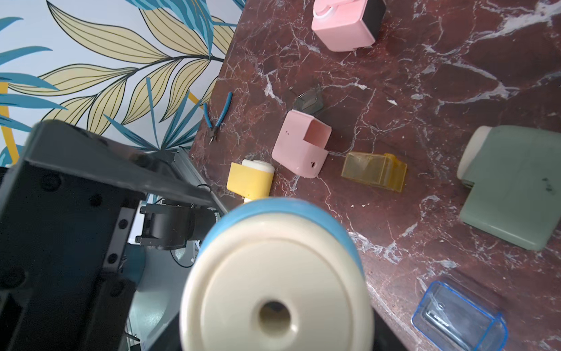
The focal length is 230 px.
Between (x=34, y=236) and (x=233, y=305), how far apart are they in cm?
10.7

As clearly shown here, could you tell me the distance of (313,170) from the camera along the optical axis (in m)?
0.339

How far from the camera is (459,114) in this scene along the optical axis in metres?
0.252

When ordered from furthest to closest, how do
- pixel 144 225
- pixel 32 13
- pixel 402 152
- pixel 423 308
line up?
pixel 32 13
pixel 144 225
pixel 402 152
pixel 423 308

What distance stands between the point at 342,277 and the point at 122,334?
0.477ft

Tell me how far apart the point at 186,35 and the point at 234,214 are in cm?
66.5

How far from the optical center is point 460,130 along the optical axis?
24.9cm

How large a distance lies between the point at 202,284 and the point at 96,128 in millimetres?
678

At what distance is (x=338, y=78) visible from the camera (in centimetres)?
35.9

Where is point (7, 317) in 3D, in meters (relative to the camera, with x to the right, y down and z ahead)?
(-0.121, 0.059, 0.099)

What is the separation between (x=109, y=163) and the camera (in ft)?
0.299

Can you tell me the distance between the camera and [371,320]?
62mm

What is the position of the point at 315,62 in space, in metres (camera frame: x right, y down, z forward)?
(0.060, -0.182, 0.395)

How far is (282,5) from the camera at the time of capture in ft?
1.562

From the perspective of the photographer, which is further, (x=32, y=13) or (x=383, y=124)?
(x=32, y=13)

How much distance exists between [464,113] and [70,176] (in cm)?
33.8

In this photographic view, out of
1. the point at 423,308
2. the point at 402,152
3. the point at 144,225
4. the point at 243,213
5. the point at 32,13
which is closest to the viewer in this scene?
the point at 243,213

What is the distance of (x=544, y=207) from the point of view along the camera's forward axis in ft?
0.540

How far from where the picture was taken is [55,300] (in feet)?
0.363

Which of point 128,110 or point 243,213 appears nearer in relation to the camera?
point 243,213

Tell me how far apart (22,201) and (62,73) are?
56.6 cm

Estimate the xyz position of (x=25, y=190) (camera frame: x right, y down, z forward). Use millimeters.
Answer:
(-112, 6, 97)

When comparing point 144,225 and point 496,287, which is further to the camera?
point 144,225
